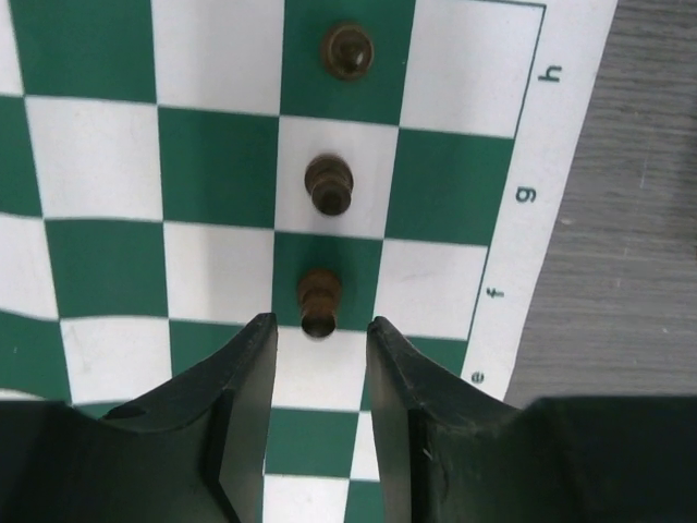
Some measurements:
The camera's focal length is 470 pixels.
Operator: Depth comparison between the surface at (332, 361) and the dark pawn at (319, 302): which is farther?
Robot: The surface at (332, 361) sits farther back.
Operator: How far is the surface at (198, 177) away from the dark pawn at (319, 302)?
Robot: Around 5.6 cm.
Operator: Estimate depth: the surface at (477, 123).
Robot: Maybe 14.8 cm.
Operator: Depth reading at the surface at (54, 53)?
Robot: Close to 13.2 cm.
Operator: Now find how far the surface at (54, 53) is from the surface at (60, 77).
Robot: That's roughly 0.6 cm.
Operator: I'd like the distance from the camera to the surface at (198, 177).
Robot: That's 14.9 cm.
